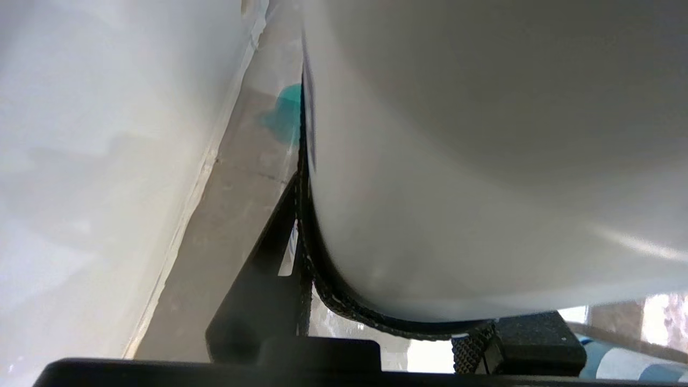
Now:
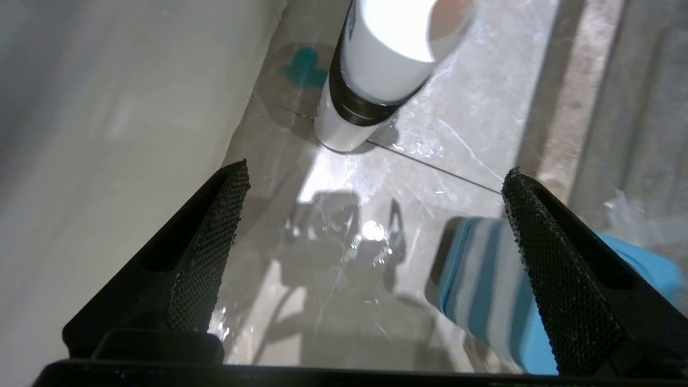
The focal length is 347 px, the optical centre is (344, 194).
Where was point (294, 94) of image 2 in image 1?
[282, 154]
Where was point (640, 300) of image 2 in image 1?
on the gripper
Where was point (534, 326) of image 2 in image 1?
out of view
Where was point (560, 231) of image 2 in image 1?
on the gripper
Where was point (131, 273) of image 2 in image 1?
on the gripper
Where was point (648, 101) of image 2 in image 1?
out of view
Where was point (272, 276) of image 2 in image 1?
out of view
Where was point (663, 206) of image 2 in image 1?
out of view
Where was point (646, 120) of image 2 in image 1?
out of view
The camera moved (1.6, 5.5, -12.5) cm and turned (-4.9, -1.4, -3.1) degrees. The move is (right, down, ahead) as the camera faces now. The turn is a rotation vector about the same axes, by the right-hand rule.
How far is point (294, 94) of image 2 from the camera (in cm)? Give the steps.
In image 1: (282, 154)
Lens distortion: small
With the camera's turn undone = (282, 154) rotated by (4.9, 1.4, 3.1) degrees = (293, 121)
Parallax in y = 121 - 94 = 27 px
Pixels from centre = 121 - 194 = -73 px
Depth = (focal length * move down - pixels from centre * move ahead) / parallax = (347 * 5.5 - (-73) * (-12.5)) / 27 = (1908.5 - 912.5) / 27 = 996 / 27 = 36.9 cm
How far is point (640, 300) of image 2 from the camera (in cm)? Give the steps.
In image 1: it moves with the camera, so can't triangulate
Estimated depth: about 7.2 cm
